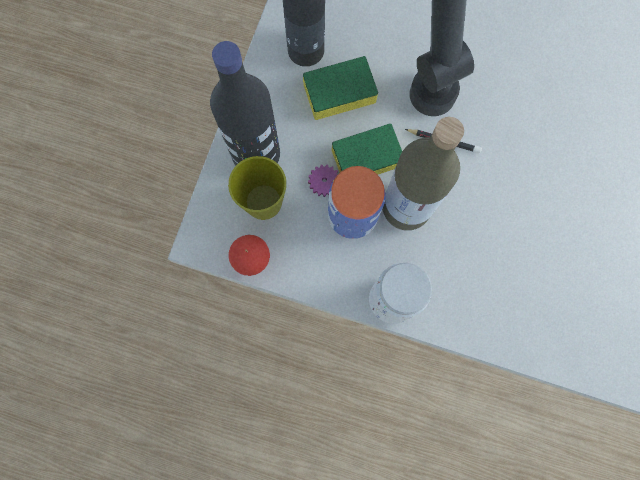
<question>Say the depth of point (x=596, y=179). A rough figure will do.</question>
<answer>3 feet</answer>
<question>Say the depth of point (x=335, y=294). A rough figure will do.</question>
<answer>3 feet</answer>
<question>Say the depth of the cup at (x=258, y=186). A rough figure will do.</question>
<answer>3 feet</answer>
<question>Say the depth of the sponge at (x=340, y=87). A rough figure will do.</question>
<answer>3 feet</answer>
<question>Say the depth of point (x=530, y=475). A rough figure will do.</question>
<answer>6 feet</answer>
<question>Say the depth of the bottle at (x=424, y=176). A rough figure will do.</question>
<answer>2 feet</answer>
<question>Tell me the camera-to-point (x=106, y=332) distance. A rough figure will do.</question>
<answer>6 feet</answer>
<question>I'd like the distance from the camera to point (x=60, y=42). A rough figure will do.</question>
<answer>6 feet</answer>
